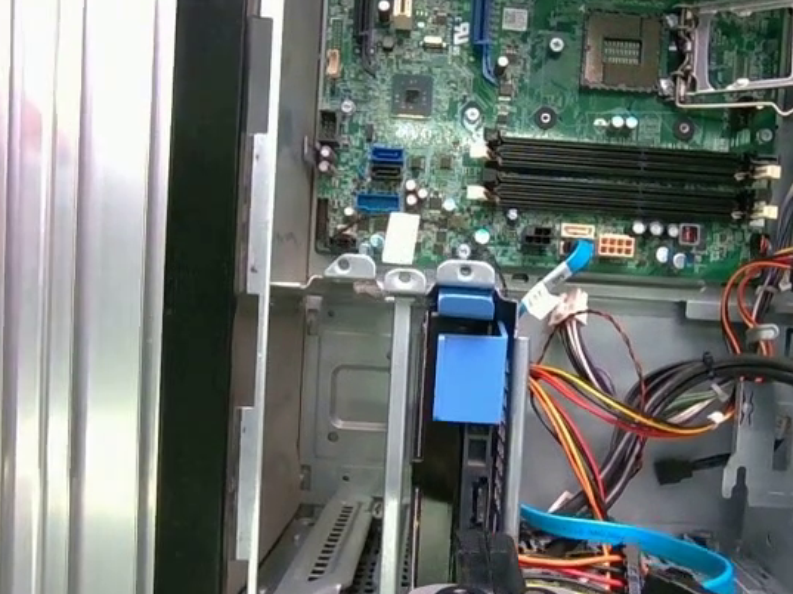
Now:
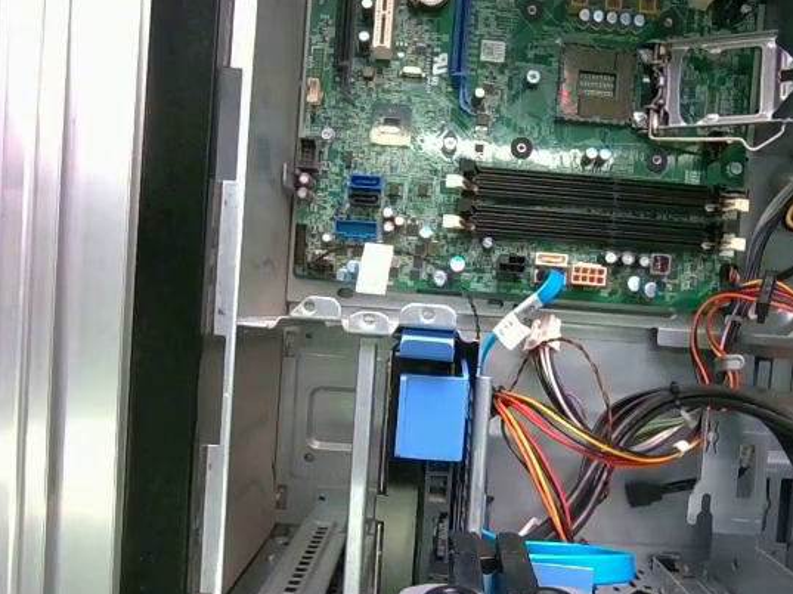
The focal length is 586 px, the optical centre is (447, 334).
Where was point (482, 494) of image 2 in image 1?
[519, 461]
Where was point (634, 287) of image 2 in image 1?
[662, 258]
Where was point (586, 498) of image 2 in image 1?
[620, 471]
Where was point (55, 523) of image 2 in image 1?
[78, 506]
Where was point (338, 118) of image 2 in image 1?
[358, 91]
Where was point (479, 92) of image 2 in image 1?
[502, 61]
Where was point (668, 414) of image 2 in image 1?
[699, 387]
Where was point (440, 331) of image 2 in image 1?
[478, 289]
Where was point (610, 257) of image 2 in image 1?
[638, 228]
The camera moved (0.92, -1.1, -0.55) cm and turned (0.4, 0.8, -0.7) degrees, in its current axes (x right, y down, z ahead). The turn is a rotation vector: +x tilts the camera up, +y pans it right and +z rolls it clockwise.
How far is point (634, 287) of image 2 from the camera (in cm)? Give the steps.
Same point in image 1: (662, 258)
Lens distortion: small
Without the rotation = (662, 258) rotated by (-0.4, -0.8, 0.7) degrees = (653, 265)
Disparity in y = 265 - 287 = -22 px
Pixels from centre = 265 - 334 = -69 px
Depth = (focal length * move down - pixels from centre * move ahead) / disparity = (586 * (-1.1) - (-69) * (-0.55)) / (-22) = (-644.6 - 37.95) / (-22) = -682.55 / (-22) = 31.0 cm
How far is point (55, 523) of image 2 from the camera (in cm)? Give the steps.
Same point in image 1: (78, 506)
Lens distortion: small
Without the rotation = (78, 506) rotated by (-0.4, -0.8, 0.7) degrees = (64, 507)
Disparity in y = 507 - 523 = -16 px
Pixels from centre = 507 - 334 = 173 px
Depth = (focal length * move down - pixels from centre * move ahead) / disparity = (586 * (-1.1) - 173 * (-0.55)) / (-16) = (-644.6 - (-95.15)) / (-16) = -549.45 / (-16) = 34.3 cm
